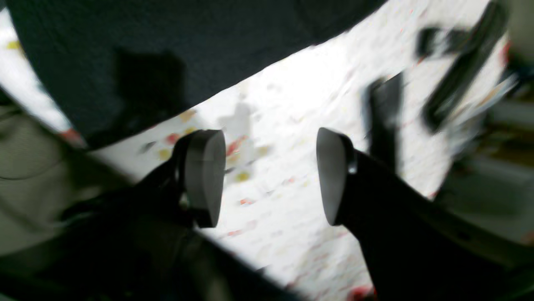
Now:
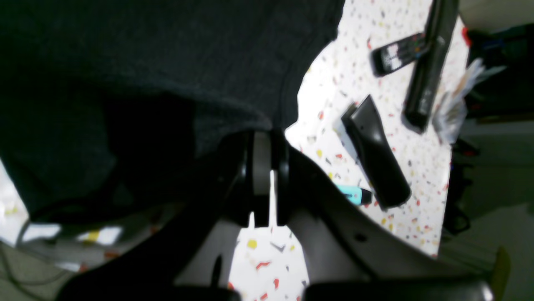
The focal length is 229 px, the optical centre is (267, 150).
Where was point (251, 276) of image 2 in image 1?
[235, 207]
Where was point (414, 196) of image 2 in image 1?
hidden
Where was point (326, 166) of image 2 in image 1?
[337, 130]
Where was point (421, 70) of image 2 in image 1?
[457, 71]
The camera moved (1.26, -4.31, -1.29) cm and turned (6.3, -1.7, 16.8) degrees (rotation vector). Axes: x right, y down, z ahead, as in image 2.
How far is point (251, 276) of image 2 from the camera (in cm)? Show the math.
Match in image 1: (235, 207)
Lens distortion: small
With the camera's turn undone = (235, 207) rotated by (-6.3, 1.7, -16.8) degrees = (263, 240)
Disparity in y = 240 − 276 = -36 px
Pixels from centre = 240 − 150 = 90 px
Depth = (focal length × move down − pixels from centre × move ahead) / disparity = (229 × (-4.31) − 90 × (-1.29)) / (-36) = (-986.99 − (-116.1)) / (-36) = -870.89 / (-36) = 24.2 cm
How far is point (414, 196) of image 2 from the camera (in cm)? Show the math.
Match in image 1: hidden, so can't triangulate
Depth ≈ 45.4 cm
